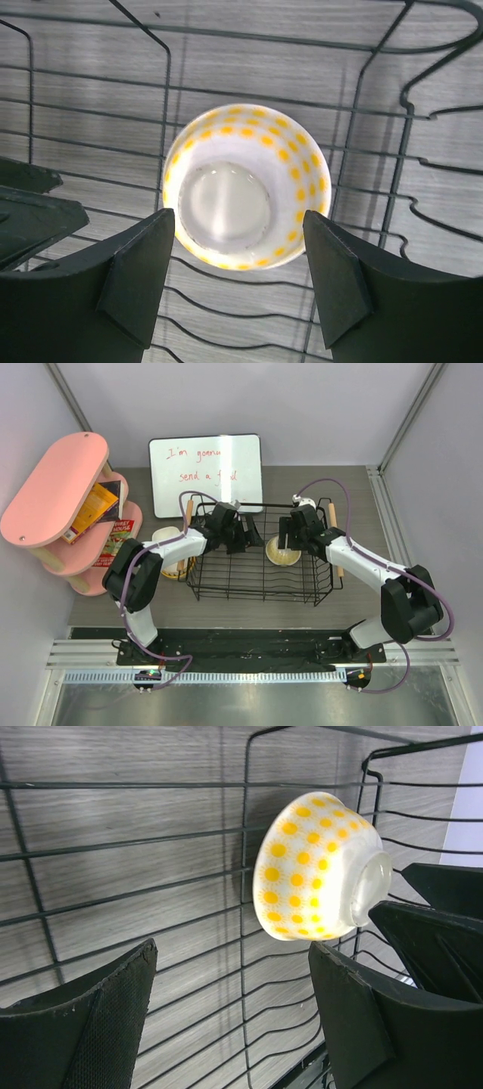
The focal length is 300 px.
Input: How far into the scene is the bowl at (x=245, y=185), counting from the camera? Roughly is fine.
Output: 6 inches
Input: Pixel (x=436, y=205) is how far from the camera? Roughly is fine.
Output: 8 inches
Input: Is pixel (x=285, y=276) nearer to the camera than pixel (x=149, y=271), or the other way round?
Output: pixel (x=149, y=271)
